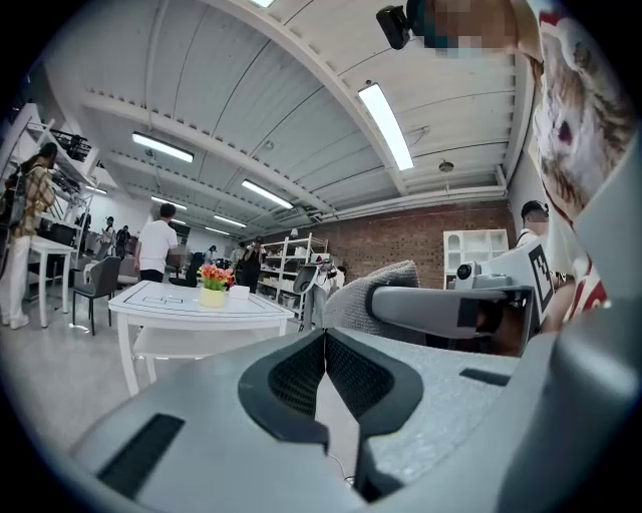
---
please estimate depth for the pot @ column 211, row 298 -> 0.61 m
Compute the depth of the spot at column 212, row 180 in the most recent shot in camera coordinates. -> 3.15 m
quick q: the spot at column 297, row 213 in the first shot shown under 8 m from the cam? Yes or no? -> Yes
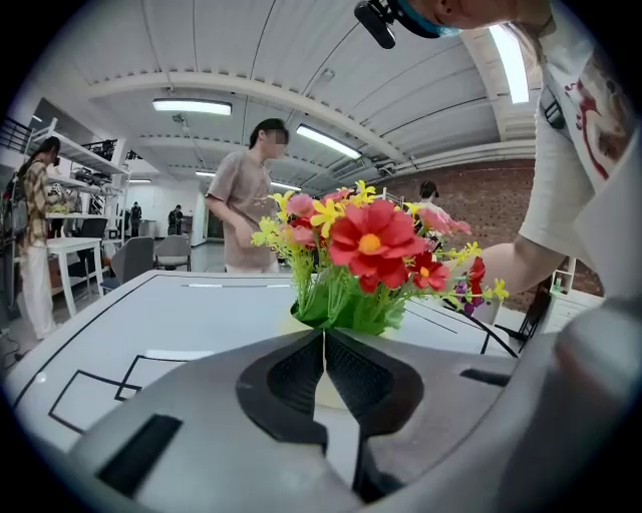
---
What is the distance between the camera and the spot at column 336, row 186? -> 4.70 m
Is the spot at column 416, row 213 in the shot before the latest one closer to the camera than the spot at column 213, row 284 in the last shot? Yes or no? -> No
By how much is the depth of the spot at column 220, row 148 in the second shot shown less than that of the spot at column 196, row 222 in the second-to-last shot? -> 2.12 m
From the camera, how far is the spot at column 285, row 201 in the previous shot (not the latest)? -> 3.28 m
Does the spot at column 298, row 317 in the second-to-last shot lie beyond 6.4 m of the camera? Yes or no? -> No
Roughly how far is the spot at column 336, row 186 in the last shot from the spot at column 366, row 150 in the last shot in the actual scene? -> 1.88 m
